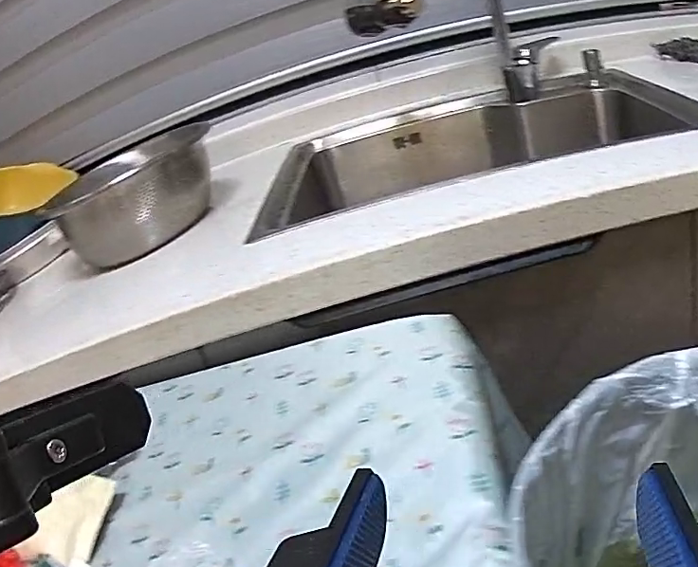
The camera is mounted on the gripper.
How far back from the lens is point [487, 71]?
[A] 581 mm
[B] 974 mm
B
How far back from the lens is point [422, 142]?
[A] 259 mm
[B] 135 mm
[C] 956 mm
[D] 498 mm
C
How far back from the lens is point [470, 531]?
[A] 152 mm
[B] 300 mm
B
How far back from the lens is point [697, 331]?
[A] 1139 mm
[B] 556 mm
B
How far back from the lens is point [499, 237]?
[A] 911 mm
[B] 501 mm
B
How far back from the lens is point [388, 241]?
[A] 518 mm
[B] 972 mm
A
